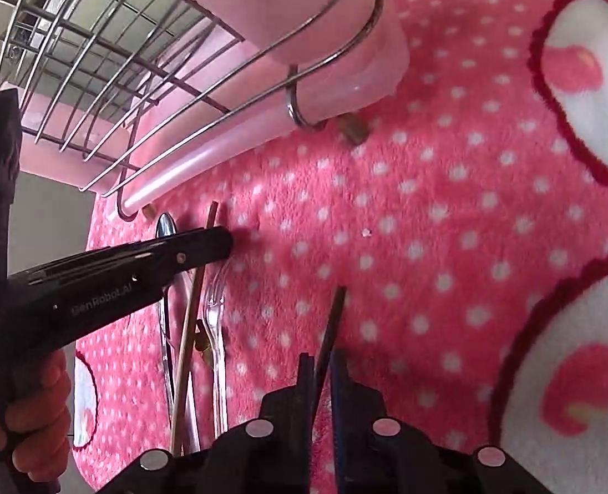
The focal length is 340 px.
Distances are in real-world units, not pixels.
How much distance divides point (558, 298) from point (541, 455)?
5.4 cm

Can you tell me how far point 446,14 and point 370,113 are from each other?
0.077 m

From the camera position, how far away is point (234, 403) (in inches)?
6.46

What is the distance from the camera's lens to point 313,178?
170 millimetres

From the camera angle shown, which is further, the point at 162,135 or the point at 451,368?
the point at 162,135

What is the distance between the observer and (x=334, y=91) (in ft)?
0.429

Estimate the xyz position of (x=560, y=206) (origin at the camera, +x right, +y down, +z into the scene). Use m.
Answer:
(0.089, -0.016, 0.095)

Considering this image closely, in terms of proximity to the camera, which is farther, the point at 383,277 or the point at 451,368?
the point at 383,277

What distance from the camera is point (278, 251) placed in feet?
0.553

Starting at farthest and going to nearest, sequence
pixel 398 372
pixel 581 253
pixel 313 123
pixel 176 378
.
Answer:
pixel 176 378
pixel 313 123
pixel 398 372
pixel 581 253

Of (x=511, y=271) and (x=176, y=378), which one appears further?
(x=176, y=378)

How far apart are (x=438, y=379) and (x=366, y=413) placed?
39mm

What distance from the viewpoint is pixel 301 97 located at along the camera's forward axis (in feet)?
0.448

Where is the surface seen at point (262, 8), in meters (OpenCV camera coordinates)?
(-0.016, -0.087, 0.102)

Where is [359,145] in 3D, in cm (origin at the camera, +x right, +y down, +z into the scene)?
(2.6, -4.9, 15.9)

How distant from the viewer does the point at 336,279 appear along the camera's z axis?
14.5 cm

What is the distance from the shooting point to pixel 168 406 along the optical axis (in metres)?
0.195

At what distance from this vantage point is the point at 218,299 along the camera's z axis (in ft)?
0.611

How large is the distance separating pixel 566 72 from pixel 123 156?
0.246 meters

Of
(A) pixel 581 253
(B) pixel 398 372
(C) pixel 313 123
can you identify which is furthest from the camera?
(C) pixel 313 123

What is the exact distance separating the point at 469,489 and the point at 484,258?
7.7 cm

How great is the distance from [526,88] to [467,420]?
0.136m

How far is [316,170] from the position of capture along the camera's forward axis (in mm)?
170
